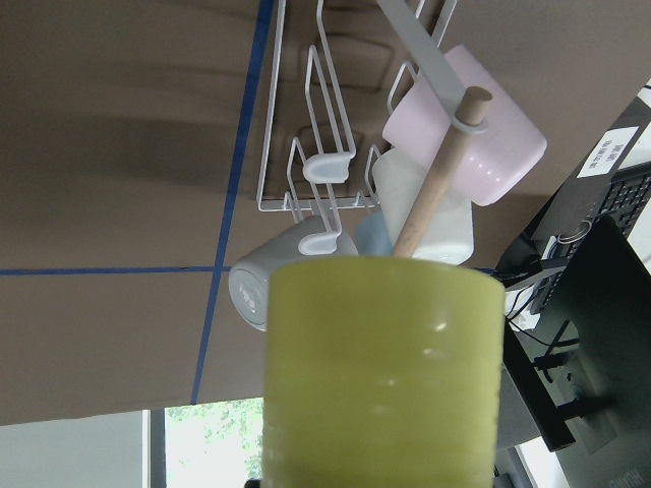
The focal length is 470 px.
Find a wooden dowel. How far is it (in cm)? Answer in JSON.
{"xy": [475, 102], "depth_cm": 22.2}
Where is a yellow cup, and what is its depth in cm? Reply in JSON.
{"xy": [385, 345], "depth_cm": 10.1}
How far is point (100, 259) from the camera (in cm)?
49.6
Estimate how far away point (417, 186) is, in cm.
33.7
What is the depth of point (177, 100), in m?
0.38
